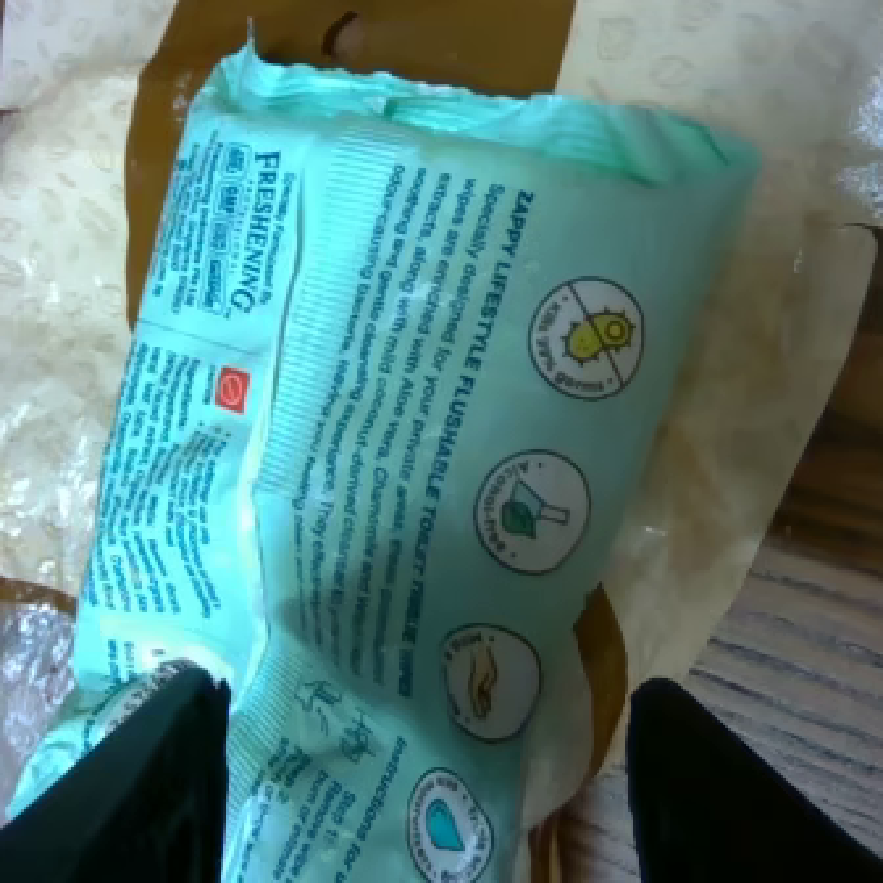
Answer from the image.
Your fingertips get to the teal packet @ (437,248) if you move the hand 0.1 cm left, 4.8 cm up and 2.0 cm forward.
